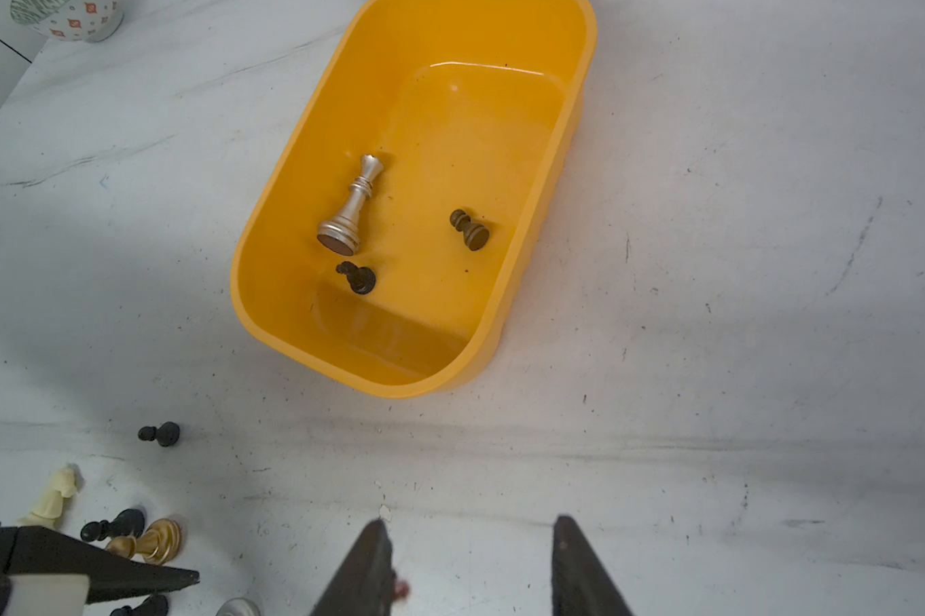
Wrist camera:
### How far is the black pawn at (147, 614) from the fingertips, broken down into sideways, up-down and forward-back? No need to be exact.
Travel 190 millimetres to the left, 195 millimetres down and 96 millimetres forward.

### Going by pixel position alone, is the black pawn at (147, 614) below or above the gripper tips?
In the image, the black pawn at (147, 614) is below the gripper tips.

